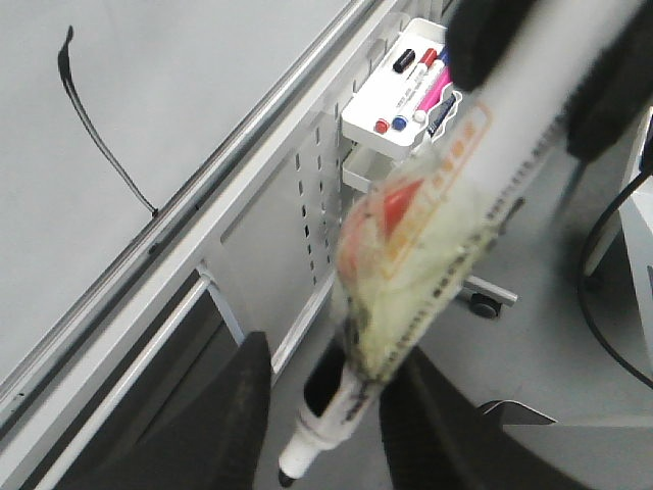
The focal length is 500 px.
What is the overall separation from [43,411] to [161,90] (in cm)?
20.5

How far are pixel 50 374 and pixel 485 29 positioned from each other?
0.996 feet

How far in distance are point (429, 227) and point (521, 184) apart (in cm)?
1.7

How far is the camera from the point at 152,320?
1.186ft

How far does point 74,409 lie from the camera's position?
0.32m

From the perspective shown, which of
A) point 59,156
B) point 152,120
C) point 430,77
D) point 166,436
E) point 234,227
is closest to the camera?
point 166,436

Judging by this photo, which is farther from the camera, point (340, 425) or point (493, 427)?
point (340, 425)

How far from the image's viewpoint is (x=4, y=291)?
243 mm

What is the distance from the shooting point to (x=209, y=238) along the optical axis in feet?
1.26

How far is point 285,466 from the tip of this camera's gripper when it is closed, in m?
0.03

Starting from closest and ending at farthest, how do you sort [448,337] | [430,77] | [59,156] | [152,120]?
[59,156] < [152,120] < [430,77] < [448,337]

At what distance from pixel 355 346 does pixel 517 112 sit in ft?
0.18

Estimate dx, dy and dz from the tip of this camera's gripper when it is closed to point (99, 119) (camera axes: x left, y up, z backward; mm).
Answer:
(113, 85, -136)

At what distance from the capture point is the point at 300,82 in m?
0.42

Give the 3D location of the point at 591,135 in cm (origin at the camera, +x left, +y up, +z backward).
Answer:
(-4.0, 1.4, -7.7)

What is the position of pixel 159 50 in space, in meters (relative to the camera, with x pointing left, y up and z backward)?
(0.089, 0.093, -0.270)

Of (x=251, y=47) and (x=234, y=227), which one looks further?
(x=234, y=227)

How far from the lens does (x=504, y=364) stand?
1.11 m

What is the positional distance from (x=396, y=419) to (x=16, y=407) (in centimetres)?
25.3

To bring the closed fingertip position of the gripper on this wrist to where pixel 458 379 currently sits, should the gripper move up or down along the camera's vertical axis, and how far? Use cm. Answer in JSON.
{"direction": "down", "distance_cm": 30.3}

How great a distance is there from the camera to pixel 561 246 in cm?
127.0

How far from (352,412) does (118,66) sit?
21.3cm

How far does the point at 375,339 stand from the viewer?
0.326 ft

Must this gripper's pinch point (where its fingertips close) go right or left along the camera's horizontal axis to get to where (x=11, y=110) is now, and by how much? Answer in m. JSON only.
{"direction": "left", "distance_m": 0.130}

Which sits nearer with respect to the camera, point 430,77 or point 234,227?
point 234,227

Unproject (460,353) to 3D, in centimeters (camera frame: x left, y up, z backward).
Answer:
(-29.8, -28.8, -112.8)

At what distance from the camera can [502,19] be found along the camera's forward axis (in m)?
0.07
